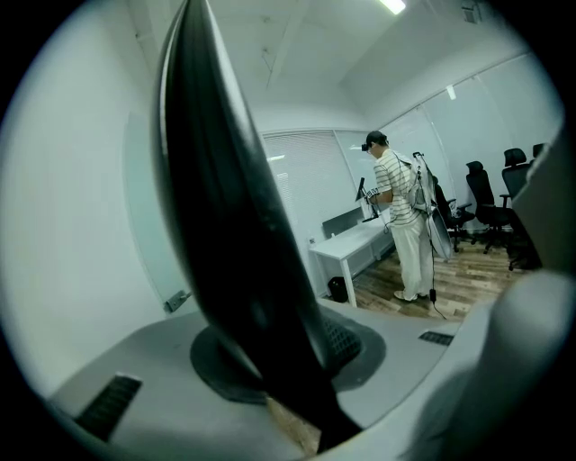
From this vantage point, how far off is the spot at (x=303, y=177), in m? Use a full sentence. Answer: The picture puts the spot at (x=303, y=177) at a depth of 1.7m.
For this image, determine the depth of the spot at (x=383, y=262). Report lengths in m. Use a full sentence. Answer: The distance from the camera to the spot at (x=383, y=262) is 2.0m.
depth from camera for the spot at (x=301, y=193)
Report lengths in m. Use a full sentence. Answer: Looking through the camera, the spot at (x=301, y=193) is about 1.7m away.
